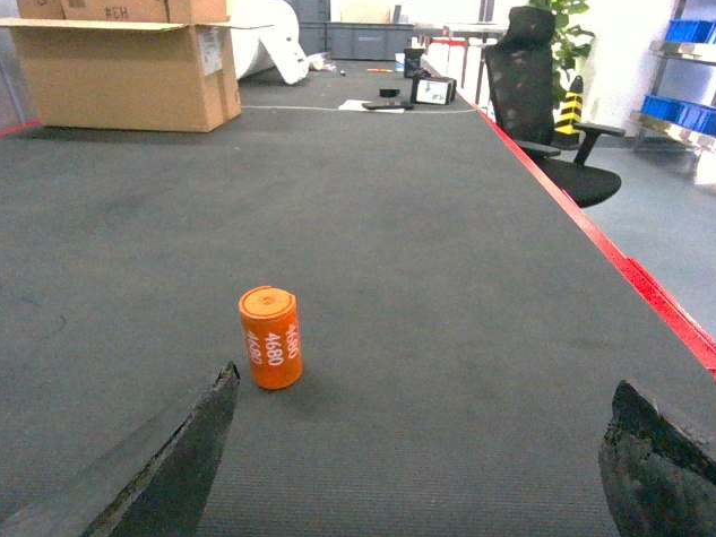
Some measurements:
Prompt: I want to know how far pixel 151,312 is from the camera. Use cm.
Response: 49.9

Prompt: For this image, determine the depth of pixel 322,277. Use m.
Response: 0.572

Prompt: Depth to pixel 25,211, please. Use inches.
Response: 29.3

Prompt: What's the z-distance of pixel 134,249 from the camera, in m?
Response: 0.630

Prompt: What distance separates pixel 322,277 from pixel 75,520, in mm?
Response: 511

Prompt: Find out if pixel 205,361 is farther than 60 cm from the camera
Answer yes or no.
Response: no

